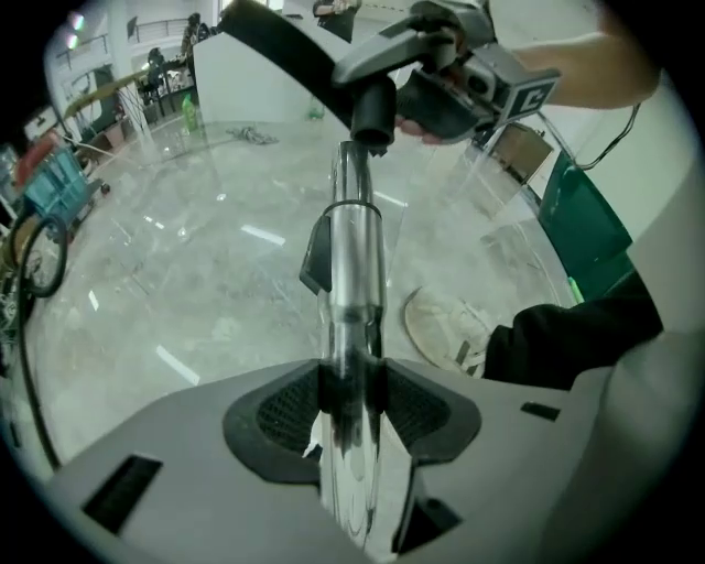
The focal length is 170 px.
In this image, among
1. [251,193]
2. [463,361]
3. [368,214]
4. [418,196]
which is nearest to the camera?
[368,214]

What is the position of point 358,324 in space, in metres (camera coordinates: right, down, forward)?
(0.004, 0.027, 0.101)

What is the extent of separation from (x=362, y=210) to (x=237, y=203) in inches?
15.07

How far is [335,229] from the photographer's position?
11.1 cm

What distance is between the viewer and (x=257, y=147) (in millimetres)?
486

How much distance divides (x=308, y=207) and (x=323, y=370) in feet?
1.185

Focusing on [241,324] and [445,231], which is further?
[445,231]

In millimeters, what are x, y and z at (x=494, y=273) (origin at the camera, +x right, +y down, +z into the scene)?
(419, -21, 407)

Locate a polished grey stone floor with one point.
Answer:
[166, 299]

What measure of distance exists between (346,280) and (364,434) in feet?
0.342

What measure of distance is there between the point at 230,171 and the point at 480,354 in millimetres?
734

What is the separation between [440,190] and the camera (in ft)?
1.855

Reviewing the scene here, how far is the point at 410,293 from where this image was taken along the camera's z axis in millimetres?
311

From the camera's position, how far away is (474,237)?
18.24 inches

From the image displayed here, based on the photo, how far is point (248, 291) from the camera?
0.252 meters

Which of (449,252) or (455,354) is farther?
(449,252)

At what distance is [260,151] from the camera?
0.470 meters

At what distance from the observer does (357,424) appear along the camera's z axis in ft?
0.291
